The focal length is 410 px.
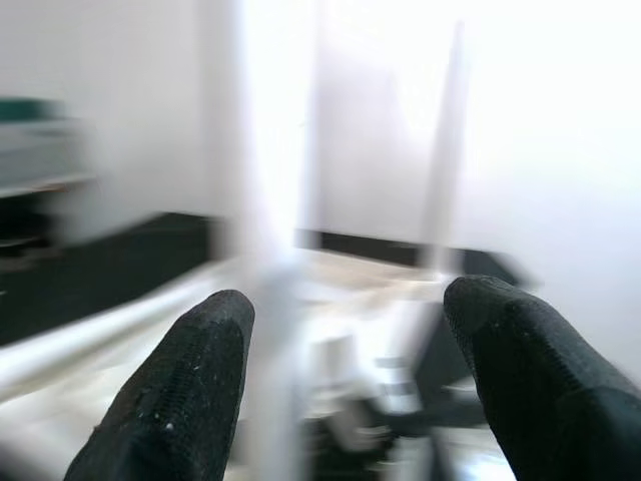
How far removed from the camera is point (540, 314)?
0.237 ft

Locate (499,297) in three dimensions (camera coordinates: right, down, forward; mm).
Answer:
(34, 11, 81)

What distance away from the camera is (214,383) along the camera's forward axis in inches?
2.87

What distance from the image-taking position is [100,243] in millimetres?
802

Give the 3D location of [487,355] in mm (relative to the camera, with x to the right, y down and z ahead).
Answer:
(32, 22, 80)

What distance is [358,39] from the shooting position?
0.809 metres

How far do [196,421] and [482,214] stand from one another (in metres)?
0.867

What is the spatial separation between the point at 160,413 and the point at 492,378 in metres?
0.059

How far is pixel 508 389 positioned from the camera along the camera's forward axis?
73 millimetres

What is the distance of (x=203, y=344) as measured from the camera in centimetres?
7.3

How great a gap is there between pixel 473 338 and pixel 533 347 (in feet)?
0.062

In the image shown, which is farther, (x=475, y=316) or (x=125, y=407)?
(x=475, y=316)

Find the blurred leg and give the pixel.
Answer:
(271, 200)

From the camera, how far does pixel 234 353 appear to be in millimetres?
85

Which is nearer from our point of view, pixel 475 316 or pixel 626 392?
pixel 626 392

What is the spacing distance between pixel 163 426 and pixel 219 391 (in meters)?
0.017

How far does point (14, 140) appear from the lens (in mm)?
825
